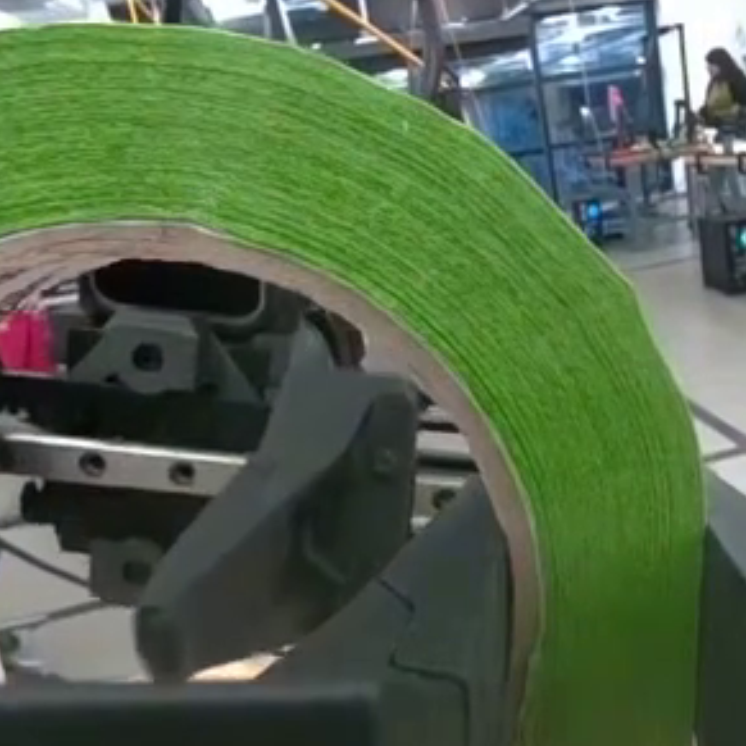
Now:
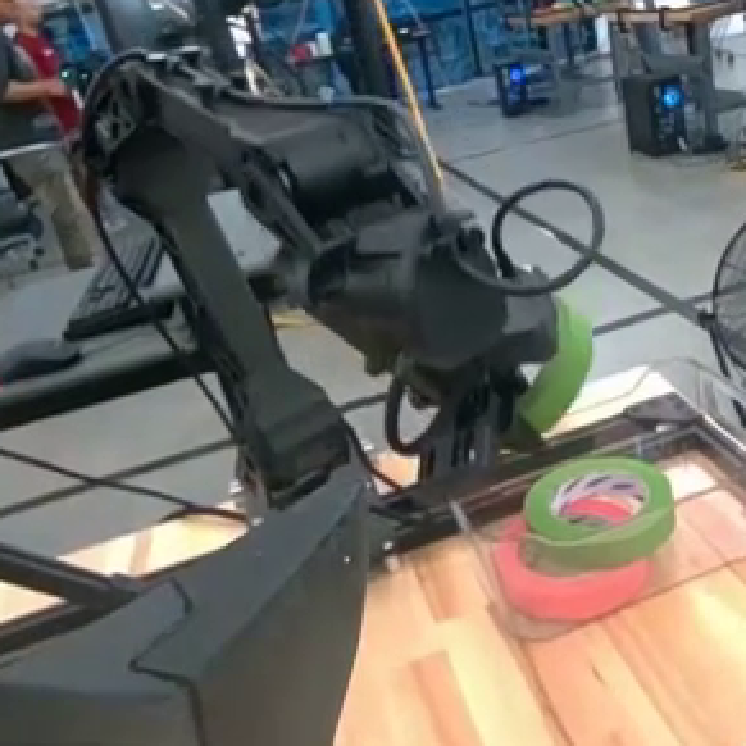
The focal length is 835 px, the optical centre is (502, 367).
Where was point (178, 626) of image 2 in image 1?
on the gripper
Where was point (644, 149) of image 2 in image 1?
[719, 287]
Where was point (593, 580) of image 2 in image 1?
out of view
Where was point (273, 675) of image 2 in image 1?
on the gripper
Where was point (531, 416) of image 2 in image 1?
hidden
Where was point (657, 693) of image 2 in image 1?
out of view
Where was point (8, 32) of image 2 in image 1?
hidden
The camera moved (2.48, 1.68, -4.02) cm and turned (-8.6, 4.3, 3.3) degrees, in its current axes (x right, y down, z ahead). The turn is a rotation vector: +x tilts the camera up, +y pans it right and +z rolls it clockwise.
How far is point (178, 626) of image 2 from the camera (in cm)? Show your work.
In image 1: it moves with the camera, so can't triangulate
Estimated depth ~ 6.5 cm
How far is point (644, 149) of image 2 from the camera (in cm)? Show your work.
In image 1: (719, 287)
Lens distortion: small
Without the rotation = (719, 287) rotated by (8.6, -4.3, -3.3) degrees = (649, 149)
Shift in x = 649 - 644 = 5 px, too small to triangulate
Estimated depth ~ 547.4 cm
